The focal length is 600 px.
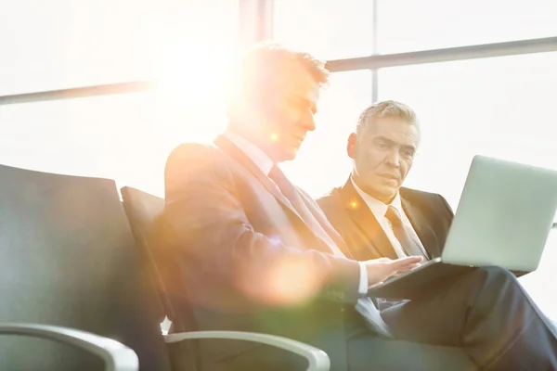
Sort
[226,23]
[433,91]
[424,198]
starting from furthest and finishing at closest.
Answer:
1. [226,23]
2. [433,91]
3. [424,198]

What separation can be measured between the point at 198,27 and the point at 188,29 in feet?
0.17

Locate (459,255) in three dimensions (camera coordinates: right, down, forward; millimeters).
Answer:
(402, 155, 1330)

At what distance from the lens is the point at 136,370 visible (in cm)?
77

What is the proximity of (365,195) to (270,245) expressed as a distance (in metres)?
0.92

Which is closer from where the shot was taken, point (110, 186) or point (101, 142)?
point (110, 186)

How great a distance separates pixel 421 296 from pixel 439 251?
2.12 ft

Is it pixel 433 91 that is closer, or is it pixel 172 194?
pixel 172 194

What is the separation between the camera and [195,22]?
3176mm

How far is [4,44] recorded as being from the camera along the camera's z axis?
3.61m

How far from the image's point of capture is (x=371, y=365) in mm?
1369

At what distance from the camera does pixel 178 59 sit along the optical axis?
3.07 meters

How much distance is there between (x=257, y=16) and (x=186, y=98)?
55 centimetres

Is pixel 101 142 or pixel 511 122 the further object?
pixel 101 142

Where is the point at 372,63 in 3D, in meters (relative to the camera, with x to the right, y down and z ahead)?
(0.43, -0.55, 2.73)

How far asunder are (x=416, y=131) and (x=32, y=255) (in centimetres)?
152

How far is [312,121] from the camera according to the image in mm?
1706

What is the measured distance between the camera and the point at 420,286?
4.64ft

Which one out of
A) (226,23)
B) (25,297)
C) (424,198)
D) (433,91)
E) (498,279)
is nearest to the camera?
(25,297)

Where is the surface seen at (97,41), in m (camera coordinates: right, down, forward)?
(-1.02, -0.81, 3.36)

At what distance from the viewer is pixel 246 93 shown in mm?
1697

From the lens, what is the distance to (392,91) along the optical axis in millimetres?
2715

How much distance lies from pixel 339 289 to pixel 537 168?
1.85 ft
